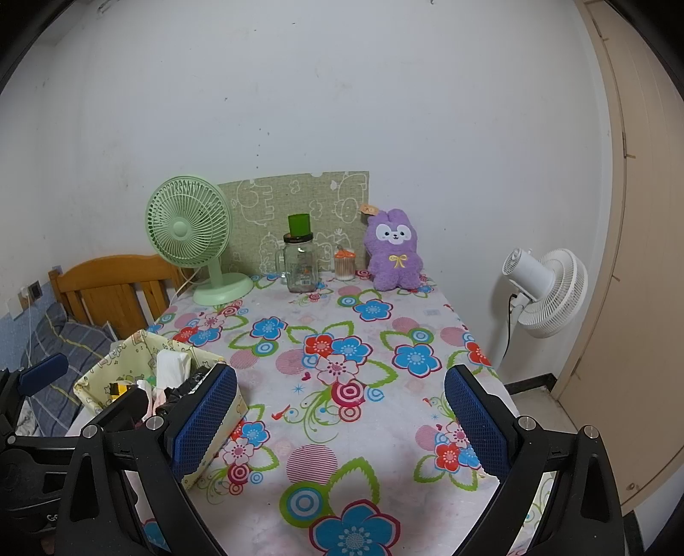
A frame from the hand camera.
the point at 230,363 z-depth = 41.2 cm
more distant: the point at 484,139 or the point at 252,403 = the point at 484,139
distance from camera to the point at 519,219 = 69.8 cm
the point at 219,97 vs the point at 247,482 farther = the point at 219,97
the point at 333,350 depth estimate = 43.8 cm
